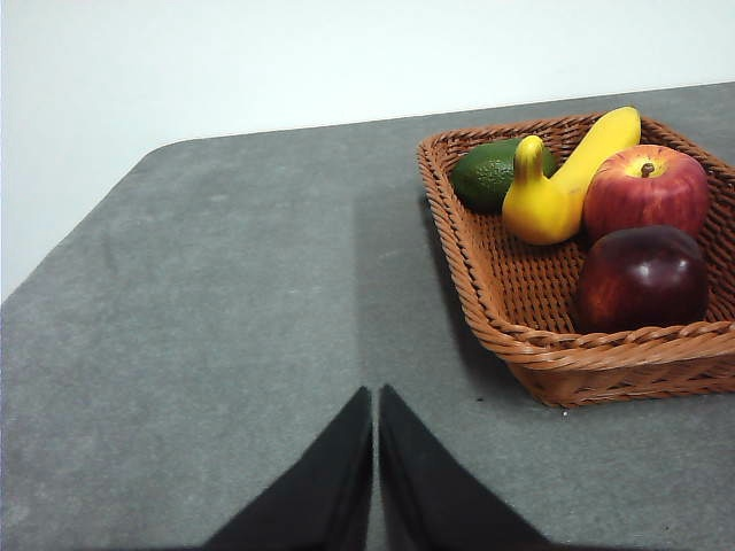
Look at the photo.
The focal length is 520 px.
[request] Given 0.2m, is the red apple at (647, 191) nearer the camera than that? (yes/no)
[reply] No
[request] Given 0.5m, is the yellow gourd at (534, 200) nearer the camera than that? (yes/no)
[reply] Yes
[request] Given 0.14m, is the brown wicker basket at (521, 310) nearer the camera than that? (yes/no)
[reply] No
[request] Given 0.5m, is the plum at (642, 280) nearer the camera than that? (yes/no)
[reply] Yes
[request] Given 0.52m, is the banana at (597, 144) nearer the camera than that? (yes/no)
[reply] Yes
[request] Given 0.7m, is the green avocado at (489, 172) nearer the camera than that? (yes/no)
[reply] Yes
